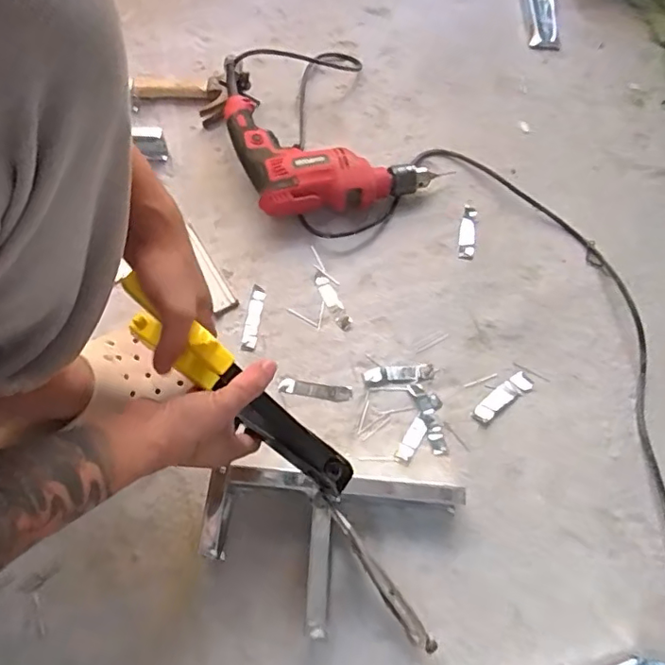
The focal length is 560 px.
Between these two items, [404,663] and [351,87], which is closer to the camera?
[404,663]

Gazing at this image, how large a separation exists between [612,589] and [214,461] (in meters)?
0.415

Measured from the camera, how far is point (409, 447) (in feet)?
2.039

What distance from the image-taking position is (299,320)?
68.8cm

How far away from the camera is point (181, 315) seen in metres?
0.406

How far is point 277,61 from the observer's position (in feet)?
2.911

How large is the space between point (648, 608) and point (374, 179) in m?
0.553

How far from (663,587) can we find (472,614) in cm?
19.2

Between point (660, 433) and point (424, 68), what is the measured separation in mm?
626

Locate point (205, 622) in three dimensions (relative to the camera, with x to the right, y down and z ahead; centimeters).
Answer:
(-12.3, 28.0, 54.3)

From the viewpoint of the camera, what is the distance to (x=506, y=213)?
30.02 inches

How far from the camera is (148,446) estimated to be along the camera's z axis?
39.4 cm

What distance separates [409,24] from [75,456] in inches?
34.72

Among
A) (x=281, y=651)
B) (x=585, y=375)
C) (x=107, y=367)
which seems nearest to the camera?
(x=281, y=651)

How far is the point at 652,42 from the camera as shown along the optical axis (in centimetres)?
90.5

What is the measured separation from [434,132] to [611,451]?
1.607 feet

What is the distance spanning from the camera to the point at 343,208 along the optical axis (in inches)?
28.65

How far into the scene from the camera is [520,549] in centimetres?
58.6

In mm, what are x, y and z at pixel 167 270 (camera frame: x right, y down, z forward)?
(-123, -47, 409)

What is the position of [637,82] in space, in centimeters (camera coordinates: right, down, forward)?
(46.5, -38.4, 86.6)

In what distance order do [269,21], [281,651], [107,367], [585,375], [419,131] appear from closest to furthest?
1. [281,651]
2. [107,367]
3. [585,375]
4. [419,131]
5. [269,21]

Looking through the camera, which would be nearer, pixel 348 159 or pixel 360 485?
pixel 360 485

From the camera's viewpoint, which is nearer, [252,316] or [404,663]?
[404,663]
